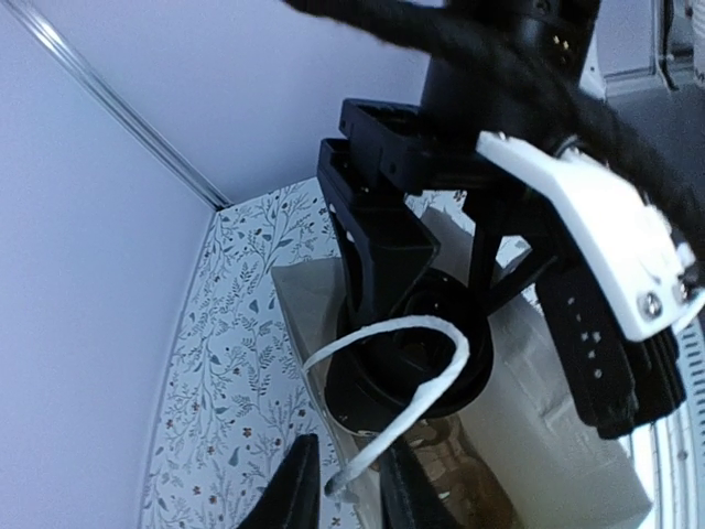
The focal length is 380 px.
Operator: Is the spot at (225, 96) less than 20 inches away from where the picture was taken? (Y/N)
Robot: N
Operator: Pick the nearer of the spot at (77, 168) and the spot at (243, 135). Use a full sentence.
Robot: Checking the spot at (77, 168) against the spot at (243, 135), the one with less depth is the spot at (77, 168).
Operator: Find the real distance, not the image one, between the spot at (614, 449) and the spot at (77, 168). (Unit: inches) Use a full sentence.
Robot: The spot at (614, 449) and the spot at (77, 168) are 32.0 inches apart.
